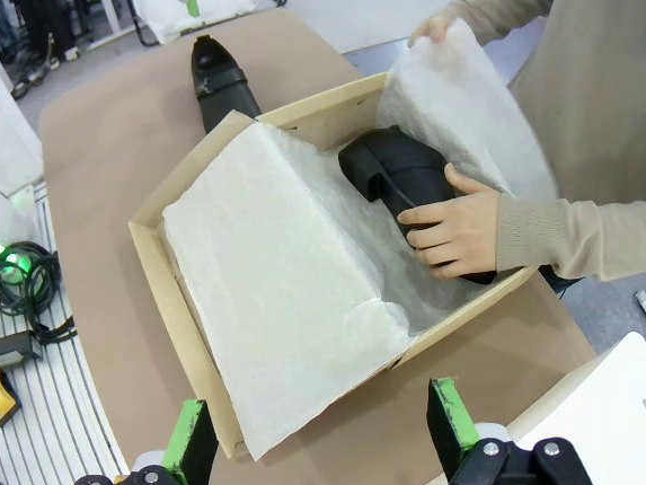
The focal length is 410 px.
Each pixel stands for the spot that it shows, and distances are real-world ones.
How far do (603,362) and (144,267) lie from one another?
0.527 m

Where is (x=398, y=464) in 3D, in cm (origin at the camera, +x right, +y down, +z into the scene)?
(8.5, 24.7, 40.5)

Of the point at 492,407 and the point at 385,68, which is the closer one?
the point at 492,407

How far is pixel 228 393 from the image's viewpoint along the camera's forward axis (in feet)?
1.393

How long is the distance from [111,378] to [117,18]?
2.897 meters

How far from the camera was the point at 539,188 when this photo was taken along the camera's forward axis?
45.1 cm

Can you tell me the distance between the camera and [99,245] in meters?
0.538

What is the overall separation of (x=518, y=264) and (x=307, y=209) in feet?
0.744

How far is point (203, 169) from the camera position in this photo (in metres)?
0.505

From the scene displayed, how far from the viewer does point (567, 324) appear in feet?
1.587

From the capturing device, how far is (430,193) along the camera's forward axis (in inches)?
18.22

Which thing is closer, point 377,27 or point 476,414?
point 476,414

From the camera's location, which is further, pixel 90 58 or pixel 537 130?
pixel 90 58

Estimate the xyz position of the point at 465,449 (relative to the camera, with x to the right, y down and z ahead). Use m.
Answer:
(0.038, 0.055, 0.094)

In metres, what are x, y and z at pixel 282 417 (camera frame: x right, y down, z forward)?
(-0.039, 0.168, 0.366)

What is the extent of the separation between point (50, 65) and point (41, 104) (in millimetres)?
415

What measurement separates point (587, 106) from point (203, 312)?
0.562 meters

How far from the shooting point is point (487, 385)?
44.9 centimetres

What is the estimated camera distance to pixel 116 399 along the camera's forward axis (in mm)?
433

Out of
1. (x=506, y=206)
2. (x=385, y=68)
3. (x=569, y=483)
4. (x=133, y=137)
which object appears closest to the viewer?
(x=569, y=483)

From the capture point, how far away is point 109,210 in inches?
22.35

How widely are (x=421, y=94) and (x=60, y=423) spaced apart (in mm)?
734

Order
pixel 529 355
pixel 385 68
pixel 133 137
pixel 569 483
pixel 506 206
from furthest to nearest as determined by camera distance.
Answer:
1. pixel 385 68
2. pixel 133 137
3. pixel 529 355
4. pixel 506 206
5. pixel 569 483
